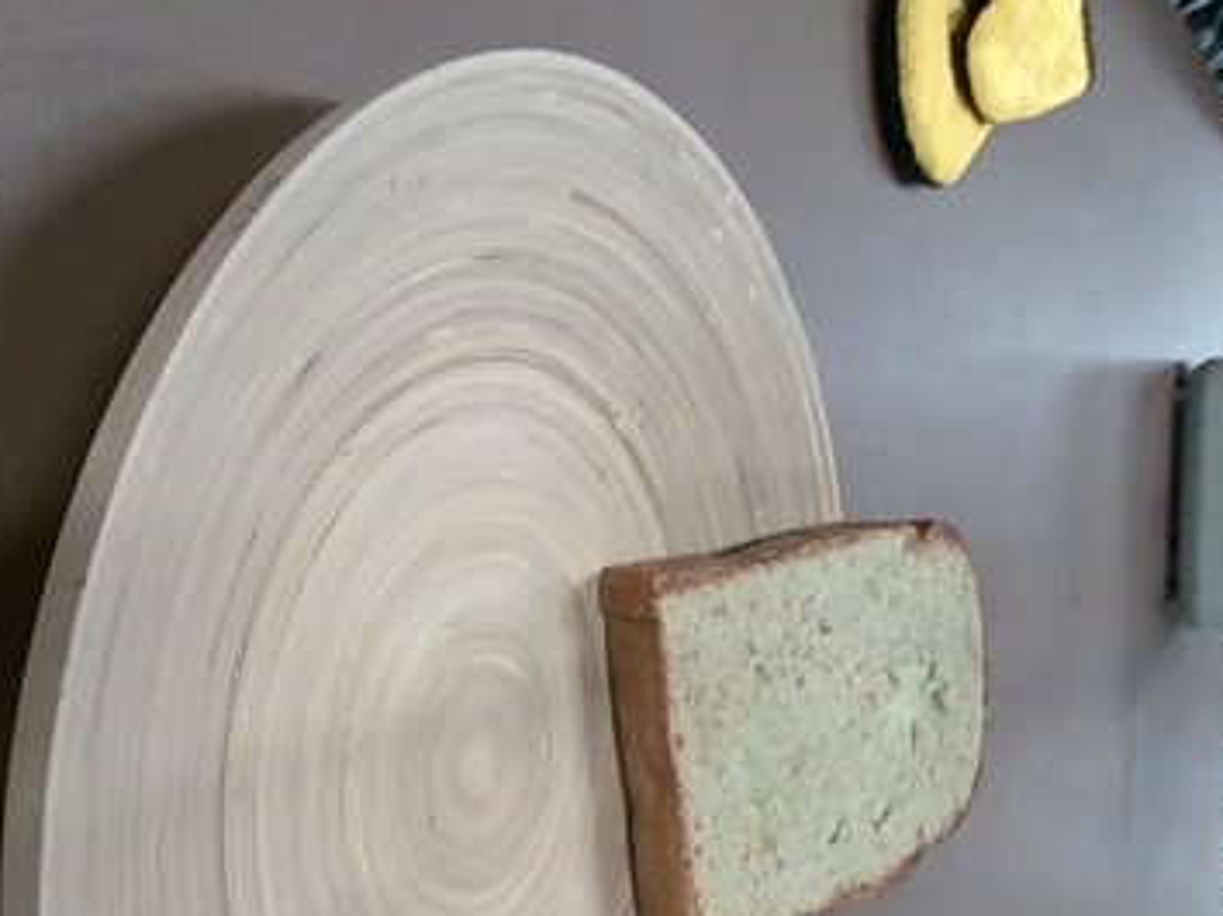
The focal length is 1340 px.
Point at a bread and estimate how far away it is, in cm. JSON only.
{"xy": [799, 675], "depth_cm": 37.2}
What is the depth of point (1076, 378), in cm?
86.9
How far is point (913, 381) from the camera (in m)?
0.594
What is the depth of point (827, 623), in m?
0.377
